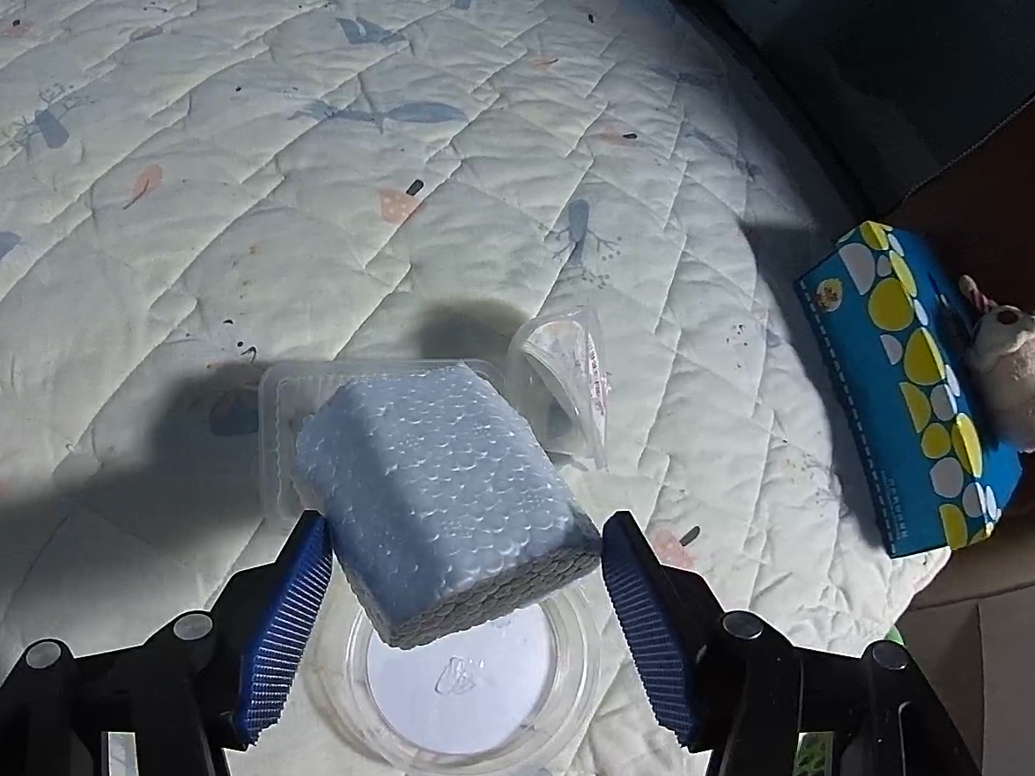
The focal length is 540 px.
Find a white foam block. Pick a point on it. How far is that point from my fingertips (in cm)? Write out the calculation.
Where the fingertips would meet: pixel (461, 525), depth ≈ 13.1 cm
White foam block: pixel (452, 518), depth ≈ 10.9 cm
Forward = object depth - fingertip depth = 10.9 - 13.1 = -2.2 cm
Right of the fingertips ≈ -0.2 cm
Down from the fingertips ≈ -0.7 cm
Straight-line distance = √(forward² + right² + down²) = √((-2.2)² + (-0.2)² + (-0.7)²) = 2.3 cm
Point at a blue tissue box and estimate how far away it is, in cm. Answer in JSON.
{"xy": [892, 323], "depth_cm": 26.7}
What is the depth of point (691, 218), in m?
0.334
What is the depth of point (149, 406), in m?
0.184
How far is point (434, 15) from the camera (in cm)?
34.1
